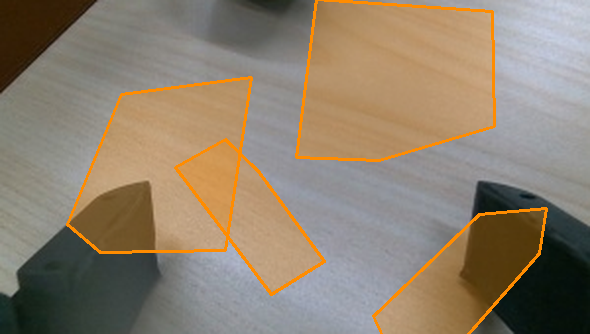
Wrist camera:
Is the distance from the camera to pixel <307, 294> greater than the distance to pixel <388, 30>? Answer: no
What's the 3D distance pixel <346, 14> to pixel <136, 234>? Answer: about 10.9 cm
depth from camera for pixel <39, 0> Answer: about 13.7 cm
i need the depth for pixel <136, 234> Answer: about 8.0 cm
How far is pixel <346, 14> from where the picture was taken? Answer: about 15.3 cm
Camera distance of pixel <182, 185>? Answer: about 11.7 cm
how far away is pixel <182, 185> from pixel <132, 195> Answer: about 3.4 cm
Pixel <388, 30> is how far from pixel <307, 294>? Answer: about 9.4 cm
